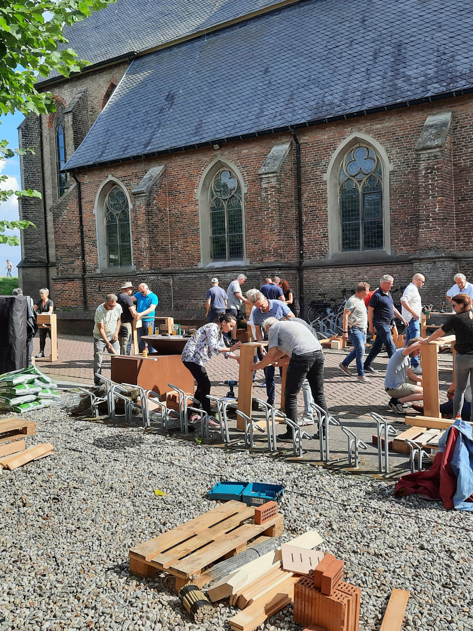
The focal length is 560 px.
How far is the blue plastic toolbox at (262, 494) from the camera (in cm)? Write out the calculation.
Edges: (243, 490), (280, 494)
Actual span ~ 33.4 cm
Apparent span = sqrt((280 - 243)**2 + (494 - 490)**2) = 37 px
Distance from the camera = focal length * actual span / apparent span = 560 * 33.4 / 37 = 505.5 cm
